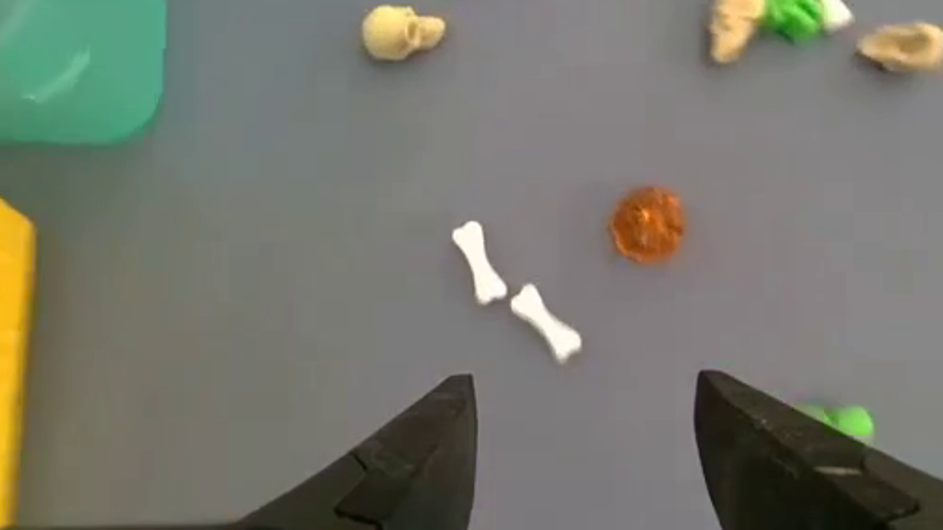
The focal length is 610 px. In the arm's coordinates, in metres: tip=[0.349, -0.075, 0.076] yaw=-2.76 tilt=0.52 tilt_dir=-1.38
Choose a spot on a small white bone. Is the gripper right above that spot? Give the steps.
Small white bone: pixel (529, 307)
Where the gripper would land: (529, 404)
Gap right in the image ≈ 0.000 m
Gap up in the image ≈ 0.029 m
Image right, in the arm's axes = (cos(yaw), sin(yaw)) = (cos(-2.76), sin(-2.76)) = (-0.928, -0.372)
Image up, in the arm's axes = (-sin(yaw), cos(yaw)) = (0.372, -0.928)
Move = gap right · image right + gap up · image up = 0.000 · (-0.928, -0.372) + 0.029 · (0.372, -0.928) = (0.011, -0.027) m
Goal = tip + move = (0.349, -0.075) + (0.011, -0.027) = (0.360, -0.102) m
Length of the move = √(0.011² + (-0.027)²) = 0.029 m
Lined up (within 0.02 m)? 0.029 ≥ 0.02, so no
